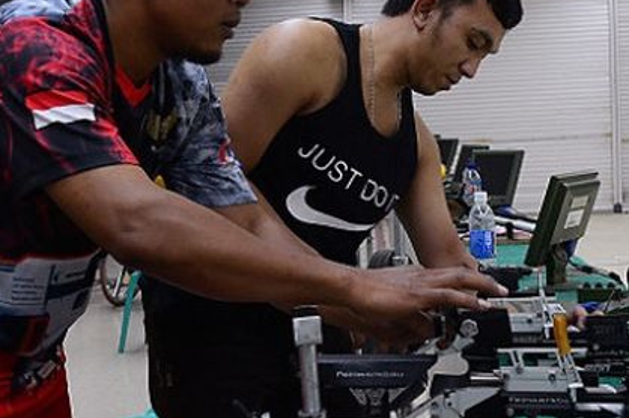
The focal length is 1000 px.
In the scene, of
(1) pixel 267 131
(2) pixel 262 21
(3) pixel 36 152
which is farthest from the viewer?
(2) pixel 262 21

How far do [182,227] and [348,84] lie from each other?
78cm

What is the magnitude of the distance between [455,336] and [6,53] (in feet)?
2.20

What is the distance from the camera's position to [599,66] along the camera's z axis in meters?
11.4

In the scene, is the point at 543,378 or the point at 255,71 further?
the point at 255,71

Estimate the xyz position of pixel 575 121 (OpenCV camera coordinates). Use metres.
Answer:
(2.98, -1.01, 11.51)

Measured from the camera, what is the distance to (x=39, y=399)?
129 centimetres

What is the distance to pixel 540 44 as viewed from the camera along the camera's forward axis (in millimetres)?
11439

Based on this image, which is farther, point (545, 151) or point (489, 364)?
point (545, 151)

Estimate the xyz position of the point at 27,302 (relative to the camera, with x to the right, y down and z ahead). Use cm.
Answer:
(-34, 11, 118)

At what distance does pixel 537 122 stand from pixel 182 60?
34.8 ft

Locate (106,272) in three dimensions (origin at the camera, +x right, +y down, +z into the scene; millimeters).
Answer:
(-1383, 424, 6604)

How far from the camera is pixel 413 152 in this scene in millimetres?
1832

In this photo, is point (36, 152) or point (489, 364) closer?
point (36, 152)

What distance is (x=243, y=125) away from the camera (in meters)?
1.66

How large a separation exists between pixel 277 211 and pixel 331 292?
0.60m

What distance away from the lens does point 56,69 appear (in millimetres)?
1001

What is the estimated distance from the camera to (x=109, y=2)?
1.16m

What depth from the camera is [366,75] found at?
1.76 meters

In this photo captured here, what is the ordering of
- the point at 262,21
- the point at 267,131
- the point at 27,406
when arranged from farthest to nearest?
the point at 262,21
the point at 267,131
the point at 27,406

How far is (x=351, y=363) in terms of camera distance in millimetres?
1206

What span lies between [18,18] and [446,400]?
71cm

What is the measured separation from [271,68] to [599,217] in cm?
1005
